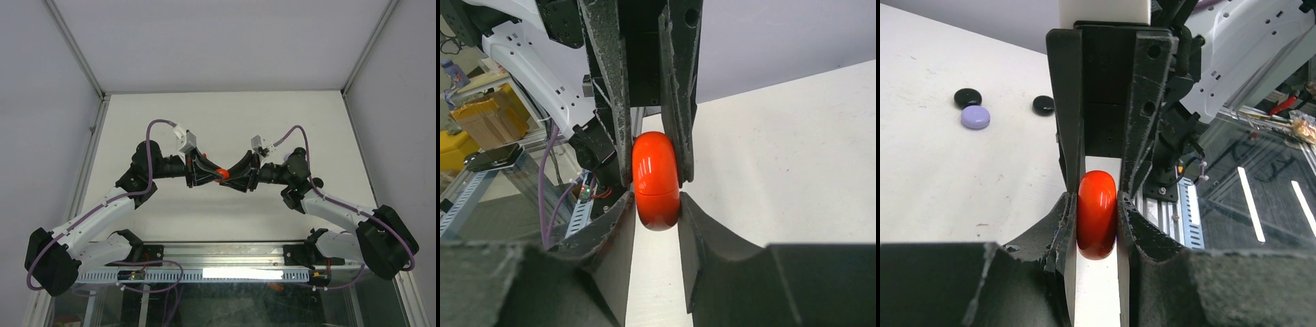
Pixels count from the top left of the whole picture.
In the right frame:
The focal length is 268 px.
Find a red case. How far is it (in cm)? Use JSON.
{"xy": [1097, 215], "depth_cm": 12.8}
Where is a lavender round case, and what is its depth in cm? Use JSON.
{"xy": [975, 117], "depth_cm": 47.7}
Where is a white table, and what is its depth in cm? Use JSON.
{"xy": [942, 170], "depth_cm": 41.7}
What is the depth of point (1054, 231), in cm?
8.9
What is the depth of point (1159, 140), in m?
0.497
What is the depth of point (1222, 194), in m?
0.563
